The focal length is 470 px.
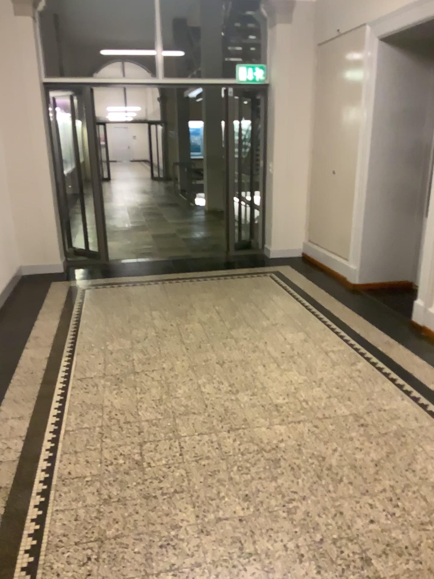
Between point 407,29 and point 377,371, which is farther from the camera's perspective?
point 407,29

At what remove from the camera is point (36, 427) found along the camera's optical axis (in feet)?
8.62

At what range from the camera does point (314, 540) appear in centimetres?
187

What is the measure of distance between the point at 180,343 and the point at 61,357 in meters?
0.89

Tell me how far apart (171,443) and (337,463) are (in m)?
0.84

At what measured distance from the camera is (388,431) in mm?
2559

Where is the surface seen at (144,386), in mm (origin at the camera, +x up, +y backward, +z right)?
(-665, -3049, -459)

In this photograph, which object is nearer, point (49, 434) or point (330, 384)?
point (49, 434)

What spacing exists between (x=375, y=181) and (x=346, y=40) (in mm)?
1489

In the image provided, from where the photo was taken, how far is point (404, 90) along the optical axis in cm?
446

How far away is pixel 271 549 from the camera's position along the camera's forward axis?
72.1 inches

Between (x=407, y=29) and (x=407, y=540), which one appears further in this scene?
(x=407, y=29)

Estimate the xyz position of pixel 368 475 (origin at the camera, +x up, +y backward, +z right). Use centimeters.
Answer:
(-90, -223, 72)

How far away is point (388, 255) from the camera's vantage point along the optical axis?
192 inches

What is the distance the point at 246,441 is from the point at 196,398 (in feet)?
1.71

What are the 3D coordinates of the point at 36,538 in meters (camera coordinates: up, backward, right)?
(-1.02, -1.90, -0.72)

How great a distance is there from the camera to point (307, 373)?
3203mm

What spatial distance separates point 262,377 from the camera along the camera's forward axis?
10.4 ft

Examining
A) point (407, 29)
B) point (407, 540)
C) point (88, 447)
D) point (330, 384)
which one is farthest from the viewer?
point (407, 29)

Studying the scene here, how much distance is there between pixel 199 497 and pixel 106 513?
1.31 feet

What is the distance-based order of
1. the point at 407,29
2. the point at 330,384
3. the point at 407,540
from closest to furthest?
the point at 407,540, the point at 330,384, the point at 407,29

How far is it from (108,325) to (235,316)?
110 cm

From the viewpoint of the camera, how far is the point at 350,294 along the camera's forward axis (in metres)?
4.68
